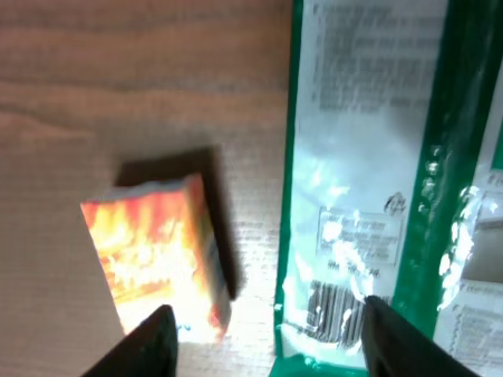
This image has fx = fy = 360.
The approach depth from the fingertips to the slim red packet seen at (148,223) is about 2.4 in.
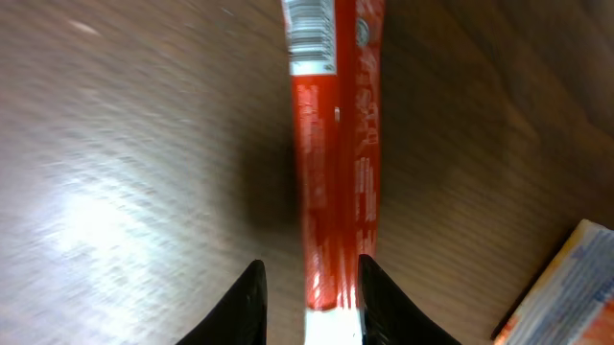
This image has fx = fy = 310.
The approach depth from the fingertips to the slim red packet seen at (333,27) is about 1.1 in.
